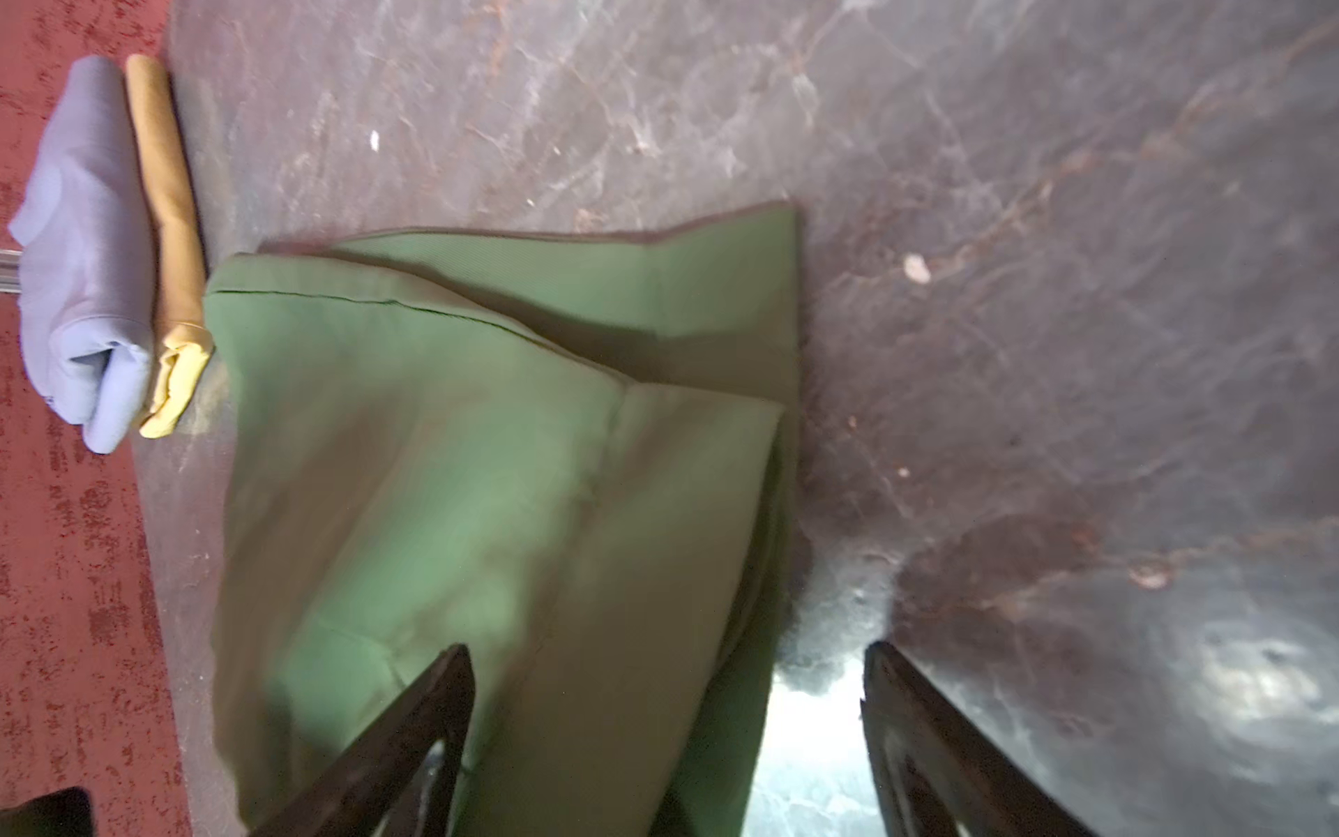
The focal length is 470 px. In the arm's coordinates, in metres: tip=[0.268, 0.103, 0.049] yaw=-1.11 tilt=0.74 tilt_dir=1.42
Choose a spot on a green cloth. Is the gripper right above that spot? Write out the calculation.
Green cloth: at (504, 344)
Going straight down, the gripper lands at: (741, 601)
Error right in the picture ≈ -0.073 m
Error up in the picture ≈ 0.065 m
Picture right, in the arm's axes = (cos(yaw), sin(yaw)) = (cos(-1.11), sin(-1.11)) = (0.445, -0.896)
Picture up, in the arm's axes = (-sin(yaw), cos(yaw)) = (0.896, 0.445)
Move = error right × picture right + error up × picture up = -0.073 × (0.445, -0.896) + 0.065 × (0.896, 0.445) = (0.026, 0.094) m
New position = tip + move = (0.268, 0.103) + (0.026, 0.094) = (0.294, 0.197) m
Distance to move = √(0.026² + 0.094²) = 0.098 m
Lined up (within 0.02 m)? 0.098 ≥ 0.02, so no
